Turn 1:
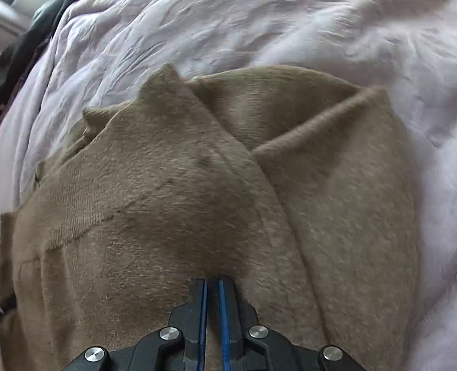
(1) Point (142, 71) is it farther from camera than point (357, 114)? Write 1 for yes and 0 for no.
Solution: 1
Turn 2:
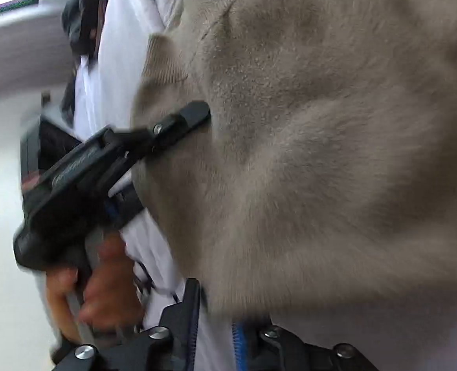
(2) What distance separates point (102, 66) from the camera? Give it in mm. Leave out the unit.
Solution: 521
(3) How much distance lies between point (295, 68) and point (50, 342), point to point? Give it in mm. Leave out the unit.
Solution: 1594
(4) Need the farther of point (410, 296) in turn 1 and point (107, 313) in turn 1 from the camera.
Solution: point (107, 313) in turn 1
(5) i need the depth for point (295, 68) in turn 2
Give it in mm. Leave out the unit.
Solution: 101
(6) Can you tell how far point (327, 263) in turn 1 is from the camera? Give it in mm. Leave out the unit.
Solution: 104
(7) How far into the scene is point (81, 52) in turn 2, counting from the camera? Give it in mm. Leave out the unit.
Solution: 597
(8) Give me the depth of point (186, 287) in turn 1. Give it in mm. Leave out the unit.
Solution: 119
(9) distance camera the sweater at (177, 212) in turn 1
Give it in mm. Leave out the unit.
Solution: 129
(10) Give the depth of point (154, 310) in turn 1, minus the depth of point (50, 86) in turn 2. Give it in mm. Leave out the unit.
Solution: -1471
